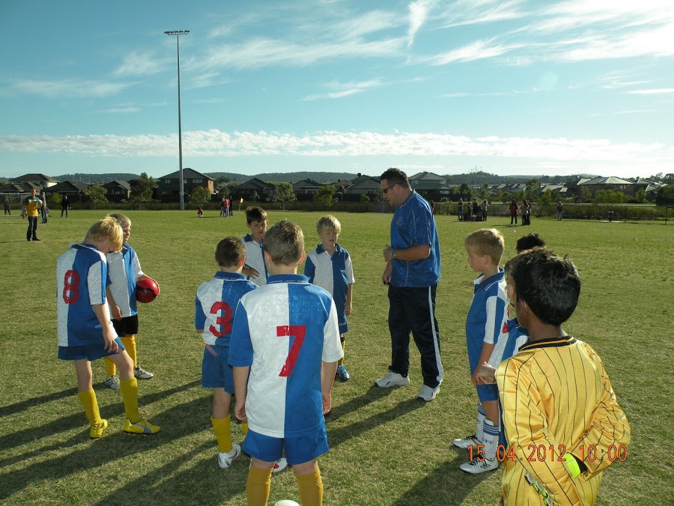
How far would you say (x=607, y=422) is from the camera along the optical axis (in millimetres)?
1898

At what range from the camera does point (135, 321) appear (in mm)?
5137

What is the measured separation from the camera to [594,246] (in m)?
19.7

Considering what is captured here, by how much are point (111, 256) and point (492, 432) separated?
435 centimetres

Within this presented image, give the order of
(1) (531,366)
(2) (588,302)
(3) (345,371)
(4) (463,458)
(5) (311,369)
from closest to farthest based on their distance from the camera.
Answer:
(1) (531,366), (5) (311,369), (4) (463,458), (3) (345,371), (2) (588,302)

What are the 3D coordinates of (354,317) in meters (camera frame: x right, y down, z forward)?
(0.33, 1.20, 8.17)

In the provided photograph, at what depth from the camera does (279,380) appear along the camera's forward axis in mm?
2547

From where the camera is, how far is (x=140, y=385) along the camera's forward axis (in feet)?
17.3

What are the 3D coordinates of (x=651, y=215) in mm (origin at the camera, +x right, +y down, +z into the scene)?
(31183, -3690, 43250)

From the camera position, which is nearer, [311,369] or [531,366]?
[531,366]

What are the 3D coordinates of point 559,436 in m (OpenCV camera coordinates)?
(0.97, 0.80, 1.90)

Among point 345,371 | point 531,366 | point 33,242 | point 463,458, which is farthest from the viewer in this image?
point 33,242

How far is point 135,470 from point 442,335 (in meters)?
4.93

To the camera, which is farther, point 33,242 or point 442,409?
point 33,242

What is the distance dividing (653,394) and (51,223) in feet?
110

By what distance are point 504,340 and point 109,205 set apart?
66668 millimetres

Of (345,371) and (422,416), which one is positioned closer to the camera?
(422,416)

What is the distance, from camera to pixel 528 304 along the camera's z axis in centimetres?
196

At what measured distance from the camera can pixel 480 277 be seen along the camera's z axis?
395 centimetres

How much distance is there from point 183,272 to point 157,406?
8.13 m

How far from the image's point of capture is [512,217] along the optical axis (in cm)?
3597

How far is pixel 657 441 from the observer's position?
4.02 m

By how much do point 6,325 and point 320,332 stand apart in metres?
7.37
